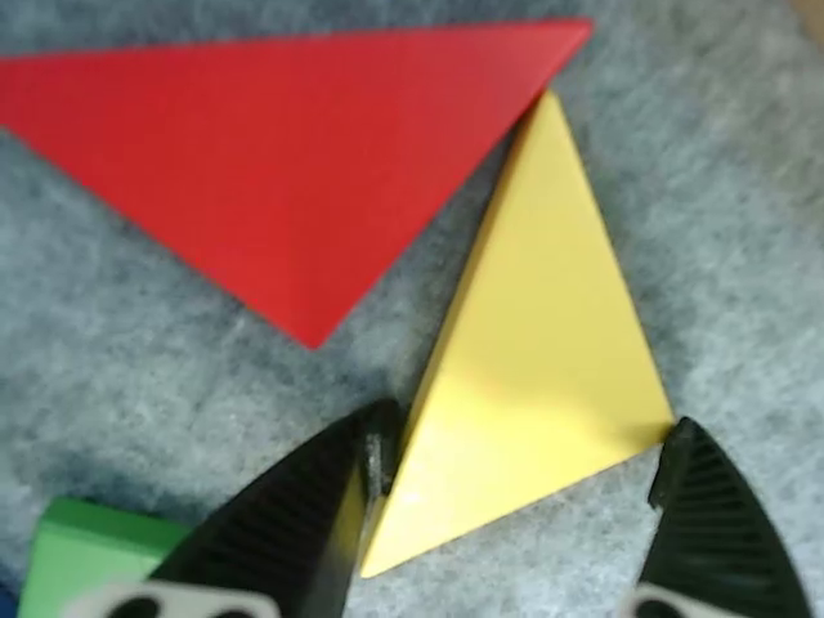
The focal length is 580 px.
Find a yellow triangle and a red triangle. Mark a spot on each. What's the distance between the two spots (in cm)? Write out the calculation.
Yellow triangle: at (542, 393), depth: about 8.8 cm
Red triangle: at (285, 161), depth: about 7.3 cm
Offset in the image plane: about 4.7 cm
Depth offset = 8.8 - 7.3 = 1.5 cm
Straight-line distance = sqrt(offset in the image plane^2 + depth offset^2) = sqrt(4.7^2 + 1.5^2) = 4.9 cm
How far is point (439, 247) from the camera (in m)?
0.083
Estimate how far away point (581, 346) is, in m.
0.085
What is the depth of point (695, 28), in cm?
7.1
